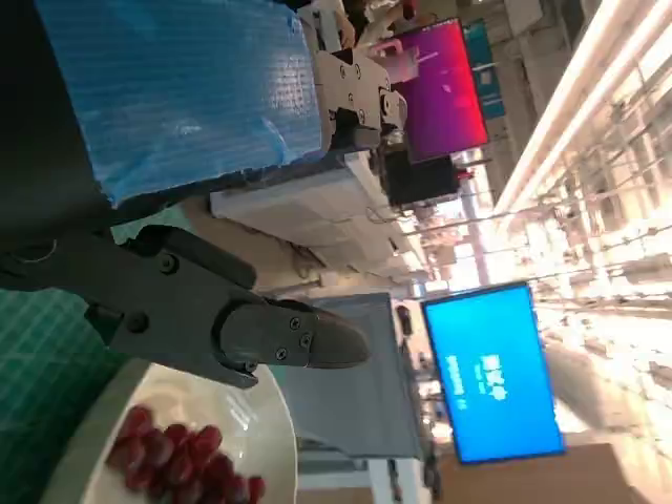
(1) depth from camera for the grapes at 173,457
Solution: roughly 0.27 meters
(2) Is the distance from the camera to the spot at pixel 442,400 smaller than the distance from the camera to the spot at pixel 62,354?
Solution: no
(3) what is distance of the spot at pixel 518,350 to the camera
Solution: roughly 1.34 meters
